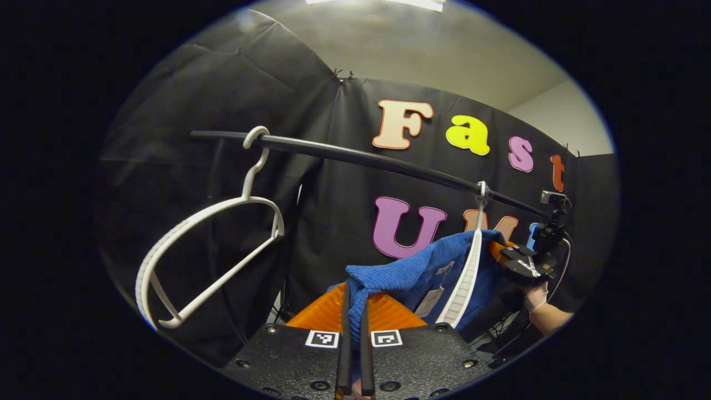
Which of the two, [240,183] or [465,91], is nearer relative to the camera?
[240,183]

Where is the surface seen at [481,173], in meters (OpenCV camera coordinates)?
(0.615, -0.166, 0.692)

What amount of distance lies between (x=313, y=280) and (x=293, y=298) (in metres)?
0.239

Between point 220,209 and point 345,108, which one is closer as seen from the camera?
point 220,209

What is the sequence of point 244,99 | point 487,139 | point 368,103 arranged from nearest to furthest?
point 244,99
point 487,139
point 368,103

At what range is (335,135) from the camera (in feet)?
3.020

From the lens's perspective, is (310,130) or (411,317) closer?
(411,317)

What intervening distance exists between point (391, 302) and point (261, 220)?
0.676 meters

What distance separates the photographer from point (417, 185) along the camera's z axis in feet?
2.519

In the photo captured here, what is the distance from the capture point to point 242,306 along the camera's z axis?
531 millimetres

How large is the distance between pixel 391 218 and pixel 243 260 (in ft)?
2.213

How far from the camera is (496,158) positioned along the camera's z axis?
67.0 cm

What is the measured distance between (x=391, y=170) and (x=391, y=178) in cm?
61.1

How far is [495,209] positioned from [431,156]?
435 millimetres

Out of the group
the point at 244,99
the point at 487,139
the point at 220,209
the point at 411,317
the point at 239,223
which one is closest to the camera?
the point at 411,317

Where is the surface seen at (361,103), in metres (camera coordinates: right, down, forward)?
(0.040, -0.684, 0.905)

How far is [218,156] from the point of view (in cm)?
17.3

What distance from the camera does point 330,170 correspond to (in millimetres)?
895

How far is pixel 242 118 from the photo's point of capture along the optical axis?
437 mm

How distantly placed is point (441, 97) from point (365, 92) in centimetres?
46.7

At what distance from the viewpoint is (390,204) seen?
79.4 cm

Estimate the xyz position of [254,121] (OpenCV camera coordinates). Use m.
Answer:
(-0.353, -0.330, 0.492)

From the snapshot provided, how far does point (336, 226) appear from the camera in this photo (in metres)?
0.858
